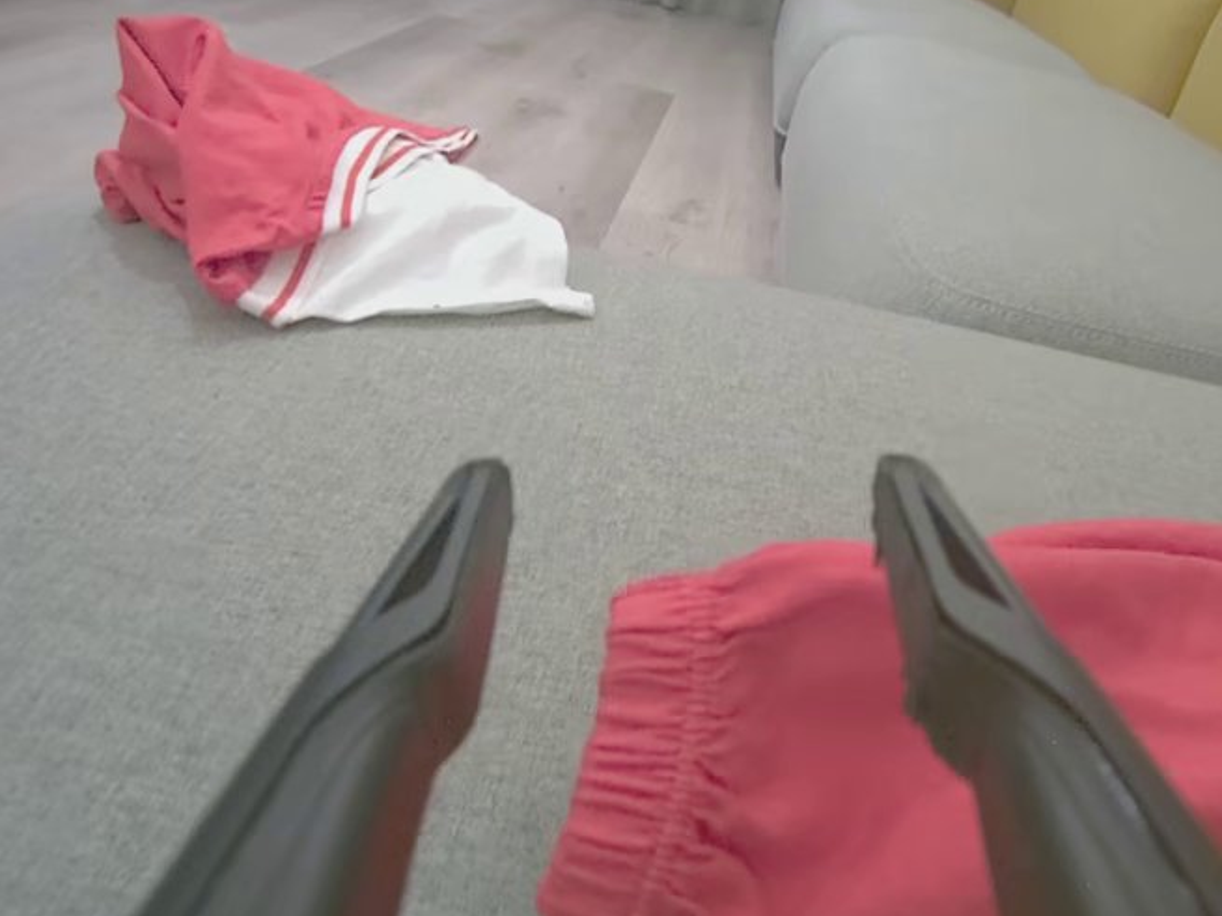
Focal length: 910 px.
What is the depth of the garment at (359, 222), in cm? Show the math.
True span ≈ 18.8 cm
Edges: (124, 125), (583, 315)
Apparent span = sqrt((583 - 124)^2 + (315 - 125)^2) = 497 px
Depth = focal length * true span / apparent span = 910 * 18.8 / 497 = 34.4 cm
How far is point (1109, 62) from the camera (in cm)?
177.2
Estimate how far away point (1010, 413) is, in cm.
36.5
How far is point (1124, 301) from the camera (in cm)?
63.3
